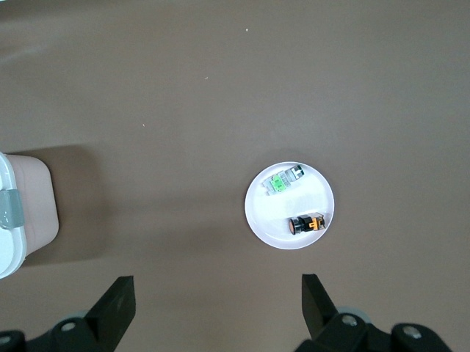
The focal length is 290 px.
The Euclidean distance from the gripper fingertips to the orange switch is 44 centimeters.
